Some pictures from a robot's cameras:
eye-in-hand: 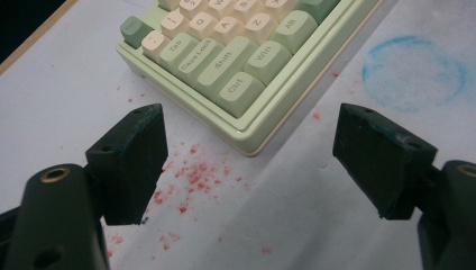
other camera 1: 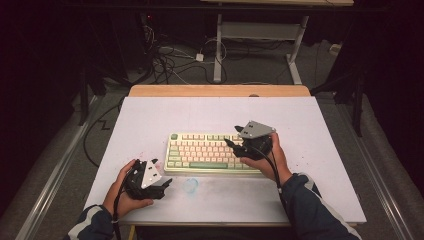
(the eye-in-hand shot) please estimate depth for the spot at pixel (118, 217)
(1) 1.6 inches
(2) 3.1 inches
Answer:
2
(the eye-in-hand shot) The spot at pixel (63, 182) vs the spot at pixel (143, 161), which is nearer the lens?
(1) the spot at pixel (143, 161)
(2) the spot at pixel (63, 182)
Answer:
2
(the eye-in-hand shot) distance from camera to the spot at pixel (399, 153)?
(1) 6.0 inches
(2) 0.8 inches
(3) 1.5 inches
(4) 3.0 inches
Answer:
4
